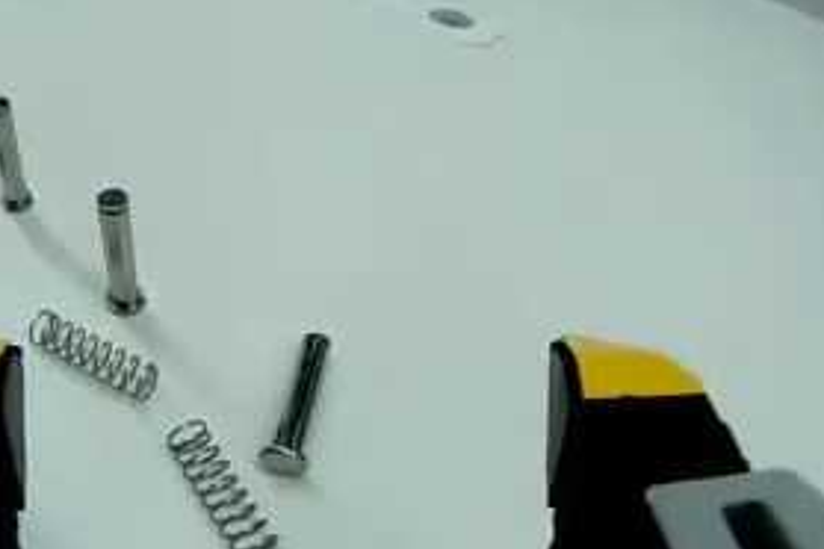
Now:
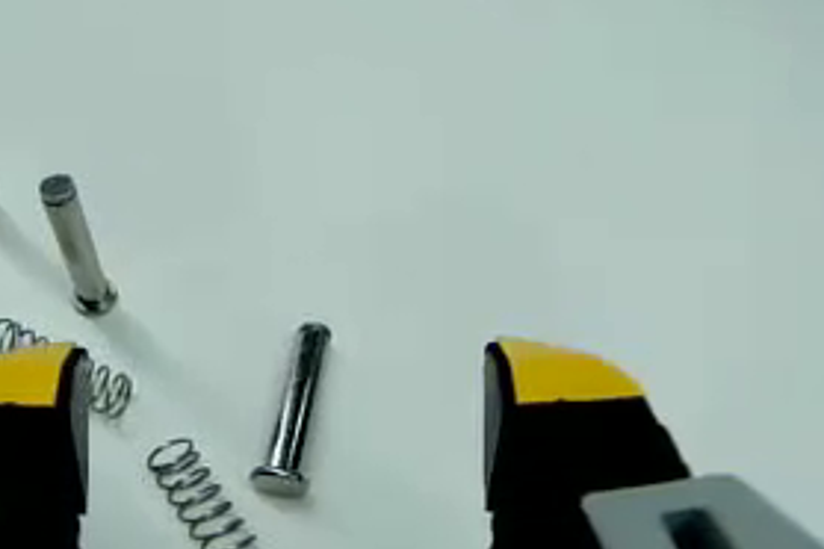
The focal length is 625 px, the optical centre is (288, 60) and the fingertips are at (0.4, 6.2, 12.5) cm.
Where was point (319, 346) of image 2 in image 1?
[320, 352]
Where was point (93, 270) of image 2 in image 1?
[128, 275]
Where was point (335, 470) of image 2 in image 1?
[330, 456]
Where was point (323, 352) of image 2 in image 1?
[323, 358]
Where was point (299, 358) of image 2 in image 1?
[303, 362]
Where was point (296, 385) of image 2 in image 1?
[300, 383]
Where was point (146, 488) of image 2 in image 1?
[163, 462]
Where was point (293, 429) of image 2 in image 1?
[297, 419]
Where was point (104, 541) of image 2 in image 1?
[125, 506]
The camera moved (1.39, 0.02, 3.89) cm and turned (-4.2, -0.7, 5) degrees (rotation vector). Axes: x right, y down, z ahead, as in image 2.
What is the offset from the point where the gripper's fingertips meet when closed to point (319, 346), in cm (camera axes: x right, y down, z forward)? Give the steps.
Match in image 1: (320, 352)
Lens distortion: noticeable, but triangulation still works here
Corrected for the turn = (320, 352) rotated by (4.2, 0.7, -5) degrees = (349, 294)
Shift in y = 294 - 346 = -52 px
Pixels from centre = 294 - 60 = 234 px
Depth = (focal length * move down - pixels from centre * move ahead) / shift = (625 * 0.02 - 234 * 3.89) / (-52) = (12.5 - 910.26) / (-52) = -897.76 / (-52) = 17.3 cm
Right of the camera: about 0.9 cm
Down from the camera: about 8.5 cm
From the fingertips = (right, down, depth) - fingertips = (0.9, 8.5, 17.3) - (0.4, 6.2, 12.5) = (0.5, 2.3, 4.8) cm
Between the fingers? no
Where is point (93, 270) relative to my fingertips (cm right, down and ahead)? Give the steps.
Match in image 1: (128, 275)
Lens distortion: too large to triangulate
Depth by eye: about 19.5 cm
Right of the camera: about -6.6 cm
Down from the camera: about 7.1 cm
From the fingertips = (right, down, depth) - fingertips = (-6.6, 7.1, 19.5) - (0.4, 6.2, 12.5) = (-7.0, 0.9, 7.0) cm
Between the fingers? no
